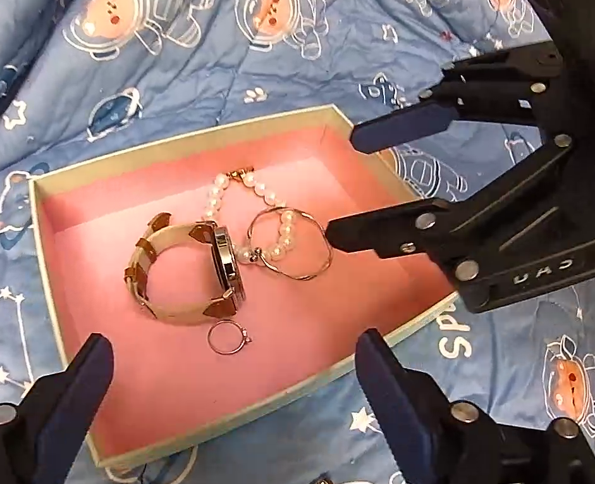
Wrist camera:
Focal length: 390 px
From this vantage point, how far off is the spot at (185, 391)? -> 7.0 in
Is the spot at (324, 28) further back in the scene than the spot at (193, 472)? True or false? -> true
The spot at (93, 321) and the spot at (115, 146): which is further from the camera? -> the spot at (115, 146)
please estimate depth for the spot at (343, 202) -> 10.8 in
